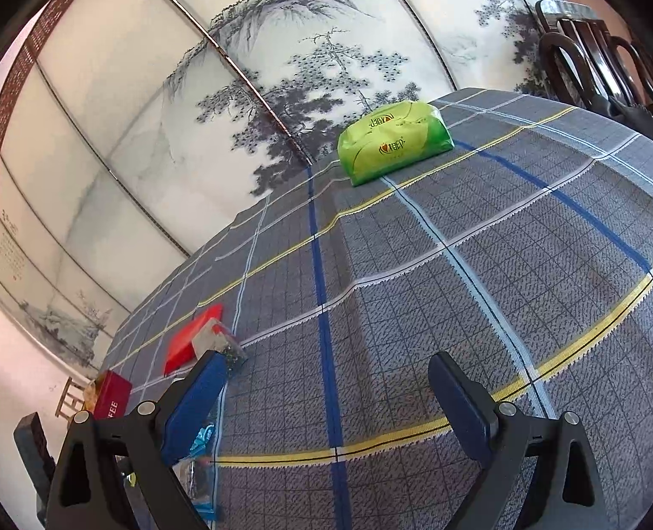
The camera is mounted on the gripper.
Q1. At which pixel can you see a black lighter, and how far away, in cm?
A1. not found

Q2. Check: the surface at (199, 293) nearer than 90 centimetres to camera?
A2. yes

Q3. What's the as-the-crow-flies distance from the green bag at pixel (395, 140) to the surface at (340, 319)?
A3. 21.0 centimetres

Q4. How far does the surface at (457, 419) lie from the point of view of this shot?
A4. 7.2 centimetres

